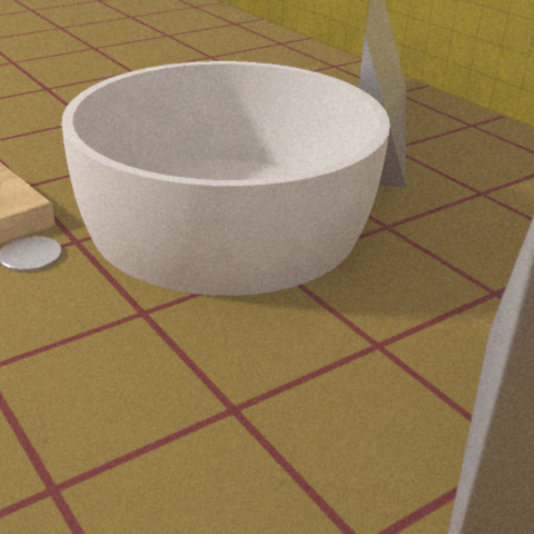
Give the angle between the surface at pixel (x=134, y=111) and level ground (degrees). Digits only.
86
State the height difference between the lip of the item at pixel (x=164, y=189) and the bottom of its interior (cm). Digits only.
4
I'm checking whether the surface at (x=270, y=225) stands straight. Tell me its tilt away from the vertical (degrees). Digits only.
4
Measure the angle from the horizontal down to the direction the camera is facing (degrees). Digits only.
33
